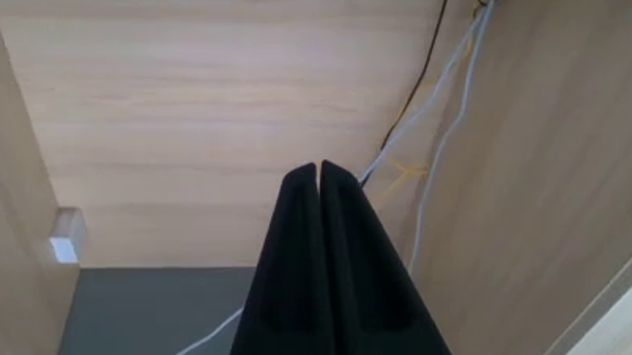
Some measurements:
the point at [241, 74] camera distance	34 inches.
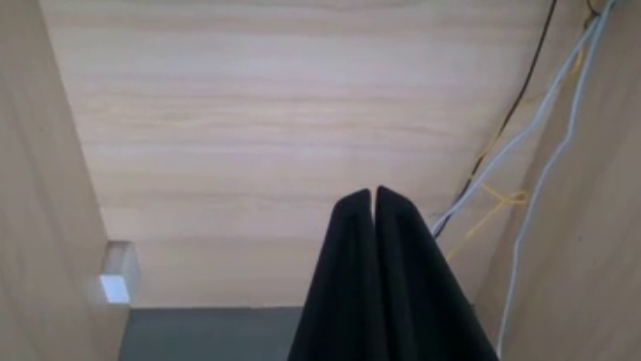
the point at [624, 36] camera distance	29 inches.
